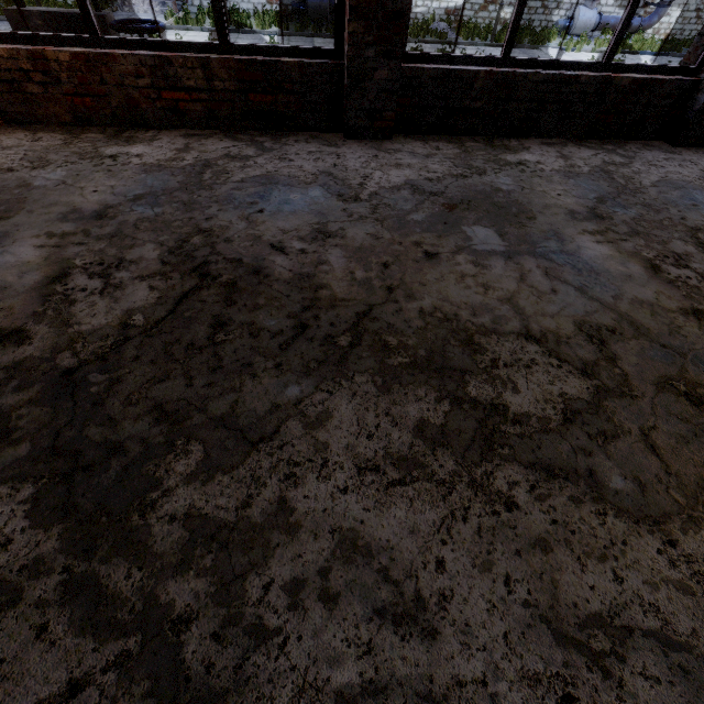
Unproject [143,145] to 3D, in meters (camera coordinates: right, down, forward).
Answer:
(-2.30, -2.28, 3.88)

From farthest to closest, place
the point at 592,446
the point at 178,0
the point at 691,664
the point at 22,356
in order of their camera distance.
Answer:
the point at 178,0
the point at 22,356
the point at 592,446
the point at 691,664

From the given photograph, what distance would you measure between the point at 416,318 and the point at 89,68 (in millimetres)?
4501

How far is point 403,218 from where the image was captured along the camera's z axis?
125 inches

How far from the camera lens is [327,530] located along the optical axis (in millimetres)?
1475

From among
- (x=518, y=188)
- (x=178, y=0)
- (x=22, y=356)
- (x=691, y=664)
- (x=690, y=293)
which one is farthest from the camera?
(x=178, y=0)

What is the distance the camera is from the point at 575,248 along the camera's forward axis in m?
3.01

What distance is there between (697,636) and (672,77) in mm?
6065

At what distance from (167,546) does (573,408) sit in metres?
2.08

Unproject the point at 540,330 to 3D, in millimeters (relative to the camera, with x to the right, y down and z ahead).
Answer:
(1247, -142, 2326)

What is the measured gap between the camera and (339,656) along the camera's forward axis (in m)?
1.22

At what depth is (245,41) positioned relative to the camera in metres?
13.5

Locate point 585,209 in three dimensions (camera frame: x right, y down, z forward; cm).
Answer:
(231, -141, 348)

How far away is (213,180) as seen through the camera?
3.44 metres

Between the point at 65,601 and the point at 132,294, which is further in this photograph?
the point at 132,294

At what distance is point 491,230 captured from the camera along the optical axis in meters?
3.12

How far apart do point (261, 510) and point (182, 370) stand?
92 centimetres

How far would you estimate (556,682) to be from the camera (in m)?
1.21

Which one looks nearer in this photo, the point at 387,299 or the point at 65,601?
the point at 65,601

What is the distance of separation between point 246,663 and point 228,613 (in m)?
0.17

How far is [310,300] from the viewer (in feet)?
7.85

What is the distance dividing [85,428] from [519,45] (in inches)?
853
